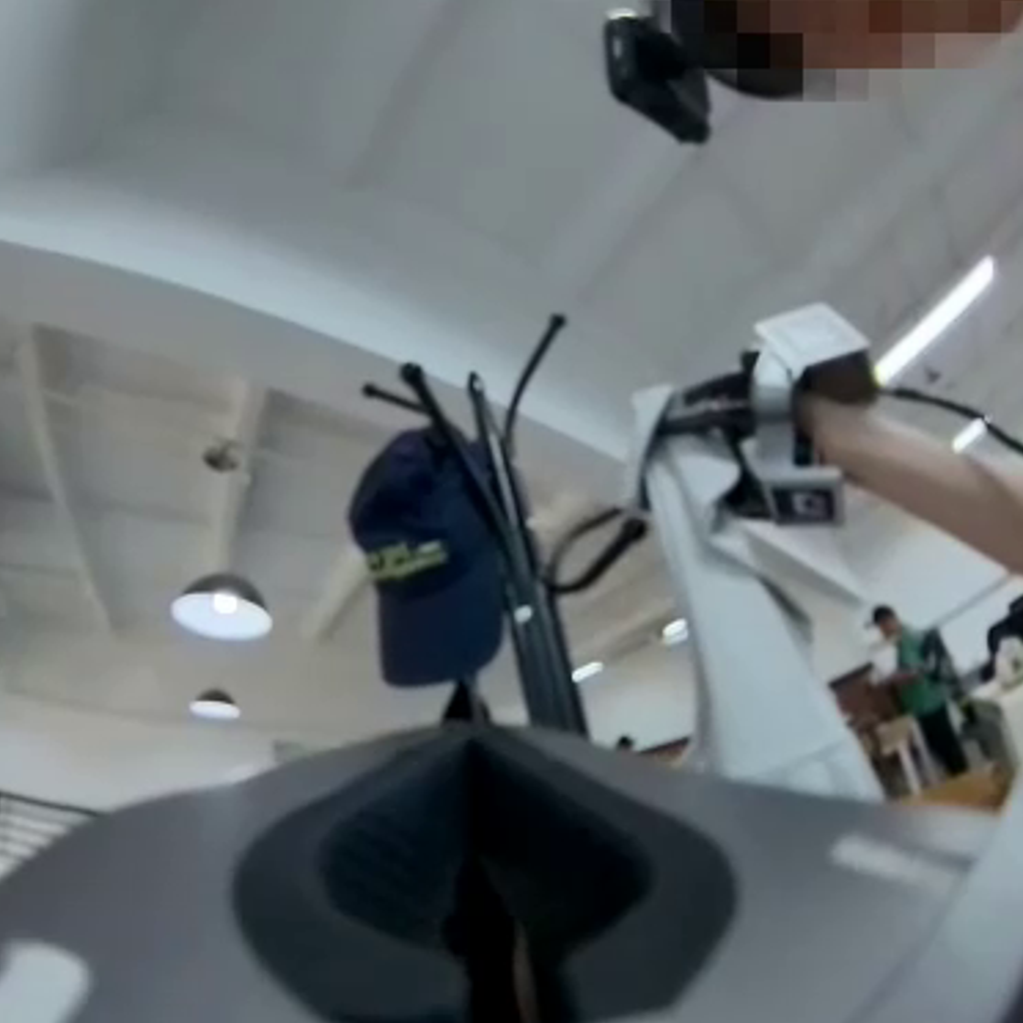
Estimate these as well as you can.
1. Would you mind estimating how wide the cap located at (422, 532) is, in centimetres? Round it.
Around 12 centimetres.
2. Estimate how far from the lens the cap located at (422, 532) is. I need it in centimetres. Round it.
Around 35 centimetres.
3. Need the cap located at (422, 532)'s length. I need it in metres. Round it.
Around 0.22 metres.
